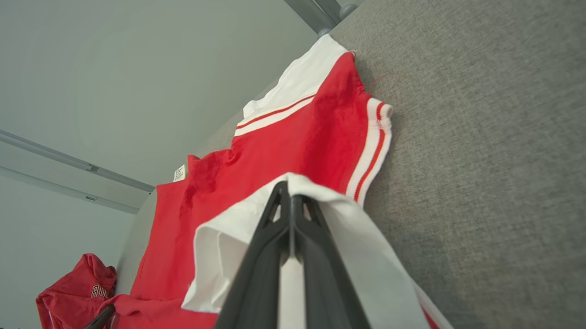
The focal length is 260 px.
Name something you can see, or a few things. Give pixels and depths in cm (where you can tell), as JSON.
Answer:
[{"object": "white sleeve", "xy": [366, 262]}, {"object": "red garment", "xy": [78, 294], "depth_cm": 39.6}]

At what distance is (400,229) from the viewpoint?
129 millimetres

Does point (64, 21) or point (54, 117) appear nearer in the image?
point (64, 21)

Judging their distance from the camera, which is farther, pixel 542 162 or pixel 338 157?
pixel 338 157

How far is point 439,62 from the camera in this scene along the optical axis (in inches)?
6.10

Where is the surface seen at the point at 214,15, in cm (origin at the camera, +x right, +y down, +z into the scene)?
(-16.0, -30.3, 51.5)

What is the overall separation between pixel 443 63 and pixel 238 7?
47.6cm

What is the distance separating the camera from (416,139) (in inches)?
5.64

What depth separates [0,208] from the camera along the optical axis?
68.6 cm

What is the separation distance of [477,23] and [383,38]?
67 millimetres

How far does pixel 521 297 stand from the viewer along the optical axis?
0.293 feet

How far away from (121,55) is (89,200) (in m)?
0.58

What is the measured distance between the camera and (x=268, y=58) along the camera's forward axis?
1.960 ft

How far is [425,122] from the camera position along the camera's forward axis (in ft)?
0.47

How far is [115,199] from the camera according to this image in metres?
0.92

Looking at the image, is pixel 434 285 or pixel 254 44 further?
pixel 254 44

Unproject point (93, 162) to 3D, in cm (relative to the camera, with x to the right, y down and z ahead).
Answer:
(-71.3, -0.9, 88.1)

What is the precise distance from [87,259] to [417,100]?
1.993 feet
